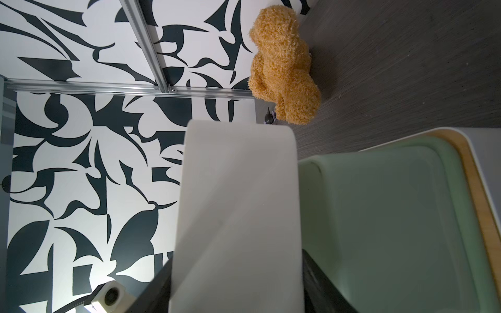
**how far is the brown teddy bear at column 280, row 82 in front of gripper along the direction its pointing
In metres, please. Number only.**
0.372

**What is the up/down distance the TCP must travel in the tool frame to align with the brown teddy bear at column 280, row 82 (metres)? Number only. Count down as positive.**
-0.054

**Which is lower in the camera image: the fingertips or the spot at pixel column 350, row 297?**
the spot at pixel column 350, row 297

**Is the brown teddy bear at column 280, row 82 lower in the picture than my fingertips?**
no

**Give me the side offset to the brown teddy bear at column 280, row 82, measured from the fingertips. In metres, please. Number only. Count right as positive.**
0.087

